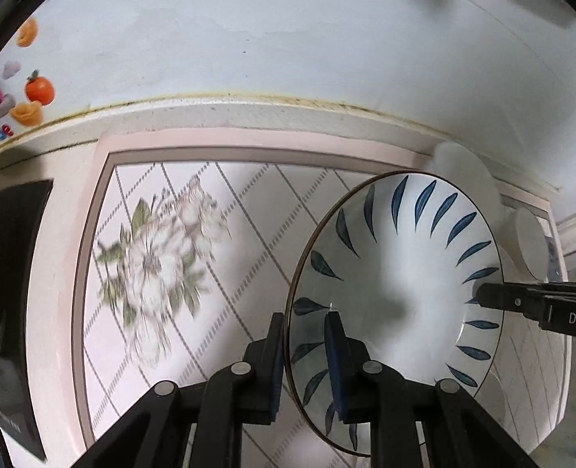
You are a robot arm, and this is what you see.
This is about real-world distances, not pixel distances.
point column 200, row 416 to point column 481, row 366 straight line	21 cm
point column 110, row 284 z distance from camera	21 cm
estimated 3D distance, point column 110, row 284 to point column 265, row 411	23 cm
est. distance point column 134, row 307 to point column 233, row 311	10 cm
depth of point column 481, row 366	14 cm
